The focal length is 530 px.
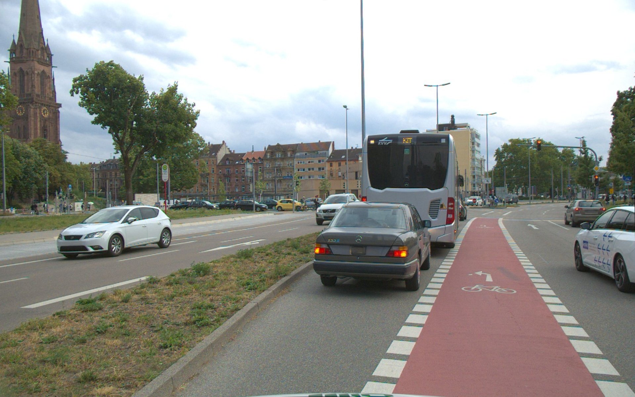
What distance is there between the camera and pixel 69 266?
13.7 m

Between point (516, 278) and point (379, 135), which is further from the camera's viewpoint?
point (379, 135)

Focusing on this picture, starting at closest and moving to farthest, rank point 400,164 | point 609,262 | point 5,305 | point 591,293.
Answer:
point 5,305 → point 591,293 → point 609,262 → point 400,164

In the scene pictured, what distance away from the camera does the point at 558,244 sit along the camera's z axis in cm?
1817

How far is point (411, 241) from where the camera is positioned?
27.2ft

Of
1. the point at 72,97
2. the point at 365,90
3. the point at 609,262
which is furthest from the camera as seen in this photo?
the point at 72,97

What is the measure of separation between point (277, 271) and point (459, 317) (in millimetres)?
3921

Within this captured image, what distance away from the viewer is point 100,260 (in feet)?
48.3

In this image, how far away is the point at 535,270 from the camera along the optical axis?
11.7 metres

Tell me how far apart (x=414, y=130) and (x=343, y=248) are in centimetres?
720

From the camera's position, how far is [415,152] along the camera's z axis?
14.2 meters

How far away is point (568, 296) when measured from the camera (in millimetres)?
8535

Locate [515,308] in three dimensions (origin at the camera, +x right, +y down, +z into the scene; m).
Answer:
(2.72, 1.53, 7.53)

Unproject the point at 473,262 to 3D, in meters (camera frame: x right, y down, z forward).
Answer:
(3.65, 1.56, 12.93)

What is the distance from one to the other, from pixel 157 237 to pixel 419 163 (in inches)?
359

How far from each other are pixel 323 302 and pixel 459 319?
2068mm

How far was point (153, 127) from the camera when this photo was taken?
39.4 m

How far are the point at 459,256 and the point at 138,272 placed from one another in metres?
8.04

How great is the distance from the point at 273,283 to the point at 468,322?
3400mm

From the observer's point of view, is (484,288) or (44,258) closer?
(484,288)

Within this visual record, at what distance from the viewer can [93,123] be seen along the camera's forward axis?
40183mm

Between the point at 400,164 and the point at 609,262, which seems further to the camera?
the point at 400,164

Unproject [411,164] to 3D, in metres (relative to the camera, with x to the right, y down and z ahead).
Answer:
(2.37, -0.78, 14.24)
